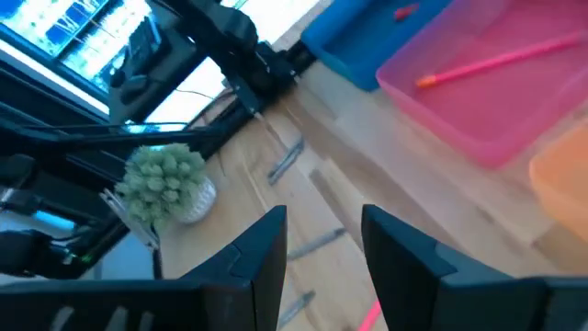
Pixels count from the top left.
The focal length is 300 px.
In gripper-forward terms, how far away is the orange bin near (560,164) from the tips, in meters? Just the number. 0.162
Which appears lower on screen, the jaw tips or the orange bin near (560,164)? the jaw tips
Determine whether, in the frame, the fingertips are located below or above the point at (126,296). above
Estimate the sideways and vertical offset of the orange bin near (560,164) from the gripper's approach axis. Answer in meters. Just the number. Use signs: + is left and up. (-0.231, -0.039)
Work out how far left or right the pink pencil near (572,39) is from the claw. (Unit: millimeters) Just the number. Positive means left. -314
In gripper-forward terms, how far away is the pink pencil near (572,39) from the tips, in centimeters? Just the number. 28.8
